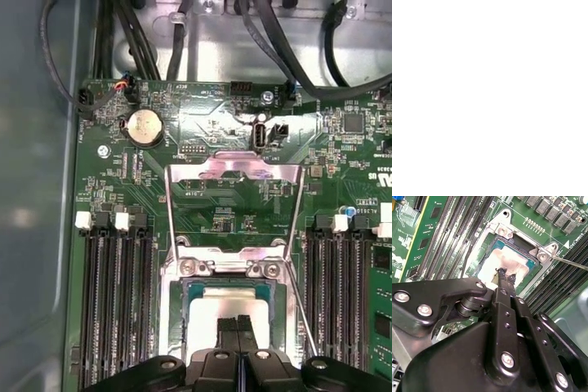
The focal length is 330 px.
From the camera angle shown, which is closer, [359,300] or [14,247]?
[14,247]

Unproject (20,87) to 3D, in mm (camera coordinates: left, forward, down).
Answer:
(73, 139, -45)

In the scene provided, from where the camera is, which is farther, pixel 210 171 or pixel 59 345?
pixel 59 345

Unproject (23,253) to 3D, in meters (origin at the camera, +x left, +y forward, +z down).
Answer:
(0.076, 0.146, 0.025)

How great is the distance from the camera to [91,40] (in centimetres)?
21.1

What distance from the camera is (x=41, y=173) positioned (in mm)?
159

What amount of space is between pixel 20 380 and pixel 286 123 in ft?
0.61

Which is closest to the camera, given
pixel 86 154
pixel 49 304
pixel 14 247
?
pixel 14 247

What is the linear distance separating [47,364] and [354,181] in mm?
195

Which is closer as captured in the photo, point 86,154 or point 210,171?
point 210,171

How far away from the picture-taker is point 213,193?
187mm

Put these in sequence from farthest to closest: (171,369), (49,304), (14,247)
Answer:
(49,304) → (14,247) → (171,369)

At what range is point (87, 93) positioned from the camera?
18.5cm

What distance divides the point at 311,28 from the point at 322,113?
64 mm

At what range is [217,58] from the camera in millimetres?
209

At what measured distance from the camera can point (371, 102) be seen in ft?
0.62

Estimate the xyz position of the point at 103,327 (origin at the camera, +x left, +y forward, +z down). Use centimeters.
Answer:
(5.1, 18.1, 7.3)

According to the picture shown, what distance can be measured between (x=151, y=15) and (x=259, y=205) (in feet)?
0.48

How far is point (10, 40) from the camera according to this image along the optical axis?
0.429 feet

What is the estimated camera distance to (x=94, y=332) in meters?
0.18

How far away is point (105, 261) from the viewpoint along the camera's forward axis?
0.596 ft

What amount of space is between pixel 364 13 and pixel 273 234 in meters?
0.16

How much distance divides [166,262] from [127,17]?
15.4 cm
